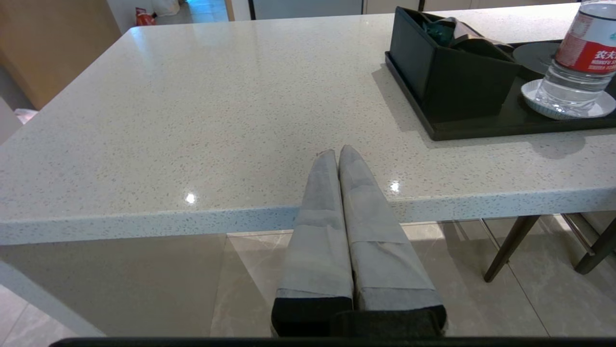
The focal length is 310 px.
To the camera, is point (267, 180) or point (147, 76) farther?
point (147, 76)

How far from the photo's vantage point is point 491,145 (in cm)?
36.4

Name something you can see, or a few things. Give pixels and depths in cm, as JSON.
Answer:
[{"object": "tray", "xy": [481, 130], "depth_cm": 37.1}]

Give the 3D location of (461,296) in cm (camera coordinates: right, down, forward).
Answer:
(54.9, 42.4, 110.1)

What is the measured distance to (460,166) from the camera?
1.133 ft

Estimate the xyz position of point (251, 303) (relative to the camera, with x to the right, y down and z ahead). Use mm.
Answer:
(-205, 458, 1127)

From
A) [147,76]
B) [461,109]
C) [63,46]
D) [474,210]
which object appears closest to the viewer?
[474,210]

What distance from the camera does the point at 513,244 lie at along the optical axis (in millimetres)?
996

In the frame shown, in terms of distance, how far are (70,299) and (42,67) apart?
5.787ft

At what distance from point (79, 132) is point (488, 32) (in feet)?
2.505

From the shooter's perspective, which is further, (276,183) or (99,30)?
(99,30)

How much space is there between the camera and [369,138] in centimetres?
38.6

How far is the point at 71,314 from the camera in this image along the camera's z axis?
47.0 cm

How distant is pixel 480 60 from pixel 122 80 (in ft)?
1.760

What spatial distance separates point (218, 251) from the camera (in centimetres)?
121.3

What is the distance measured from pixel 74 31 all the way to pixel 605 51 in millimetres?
2492

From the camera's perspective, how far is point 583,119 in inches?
14.73

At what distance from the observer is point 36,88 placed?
1.599m
